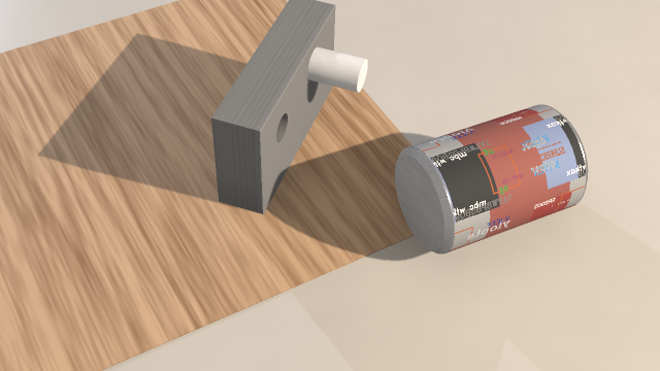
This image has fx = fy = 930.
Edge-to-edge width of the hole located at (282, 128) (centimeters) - 2.1 centimetres
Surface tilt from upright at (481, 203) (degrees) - 32 degrees
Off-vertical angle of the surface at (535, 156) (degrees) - 59 degrees
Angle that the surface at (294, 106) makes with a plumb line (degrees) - 0 degrees
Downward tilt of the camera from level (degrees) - 47 degrees
